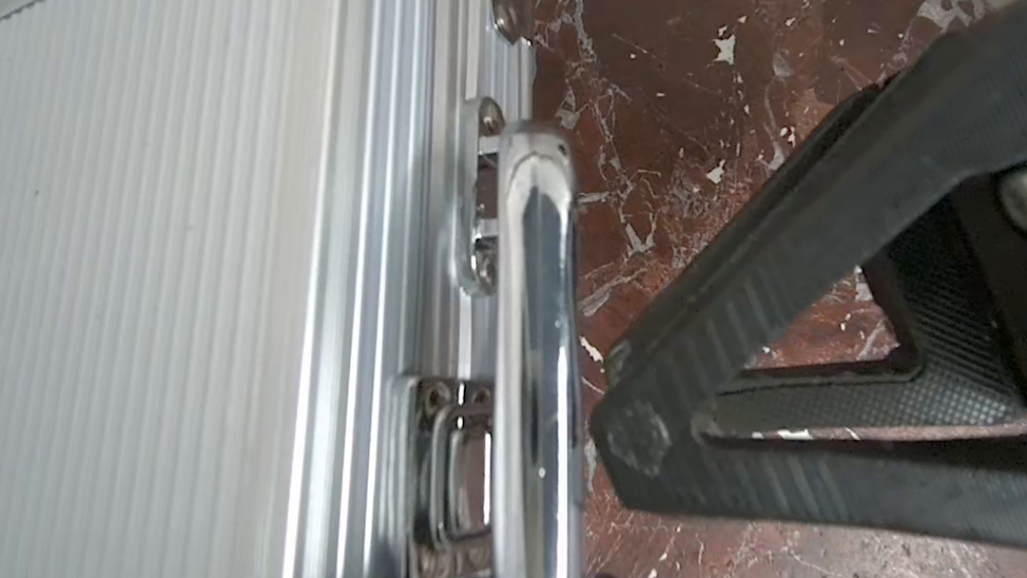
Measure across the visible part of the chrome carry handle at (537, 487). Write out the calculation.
True size ≈ 1.1 cm
Edges: (491, 487), (583, 487)
Size in the image = 583 - 491 = 92 px
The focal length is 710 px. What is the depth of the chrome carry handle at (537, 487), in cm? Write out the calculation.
Distance from the camera = focal length × true size / size in the image = 710 × 1.1 / 92 = 8.5 cm
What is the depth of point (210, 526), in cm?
9.1
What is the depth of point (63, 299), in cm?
12.2
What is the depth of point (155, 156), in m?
0.119
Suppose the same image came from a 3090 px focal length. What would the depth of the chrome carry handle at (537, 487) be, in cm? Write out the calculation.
Distance from the camera = focal length × true size / size in the image = 3090 × 1.1 / 92 = 36.9 cm
